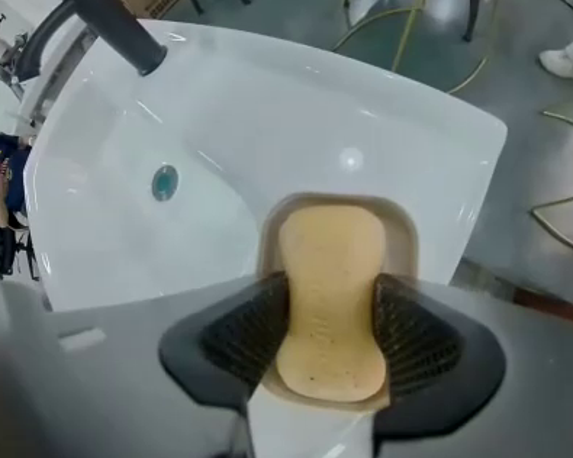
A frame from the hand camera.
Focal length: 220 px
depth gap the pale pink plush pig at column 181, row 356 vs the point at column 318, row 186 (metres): no pale pink plush pig in this image
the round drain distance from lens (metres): 0.34
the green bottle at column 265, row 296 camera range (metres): not visible
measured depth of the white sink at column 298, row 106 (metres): 0.13
